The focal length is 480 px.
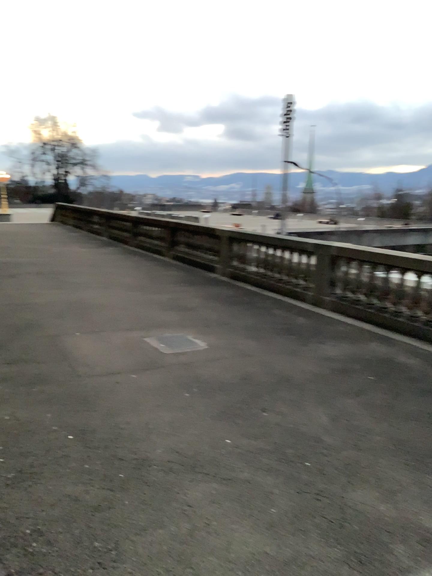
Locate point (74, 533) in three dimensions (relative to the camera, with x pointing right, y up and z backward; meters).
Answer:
(-0.70, -1.26, -2.40)

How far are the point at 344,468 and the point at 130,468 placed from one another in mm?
1382

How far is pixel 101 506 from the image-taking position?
261cm

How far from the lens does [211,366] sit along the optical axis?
15.9 feet

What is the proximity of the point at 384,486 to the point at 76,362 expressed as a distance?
10.0 ft

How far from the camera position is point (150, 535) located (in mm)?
2414

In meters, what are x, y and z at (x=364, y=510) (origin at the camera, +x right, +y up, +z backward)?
(0.85, -1.30, -2.71)

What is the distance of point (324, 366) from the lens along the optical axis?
498 cm

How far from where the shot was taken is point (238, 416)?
3781mm

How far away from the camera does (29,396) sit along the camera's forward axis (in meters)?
3.94

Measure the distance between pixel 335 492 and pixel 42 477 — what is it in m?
1.74

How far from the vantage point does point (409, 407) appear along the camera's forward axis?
414 cm

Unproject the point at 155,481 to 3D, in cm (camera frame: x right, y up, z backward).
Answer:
(-36, -119, -286)

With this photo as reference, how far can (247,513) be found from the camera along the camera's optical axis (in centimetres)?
263

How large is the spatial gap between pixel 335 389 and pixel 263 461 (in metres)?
1.51

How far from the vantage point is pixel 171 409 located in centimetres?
383
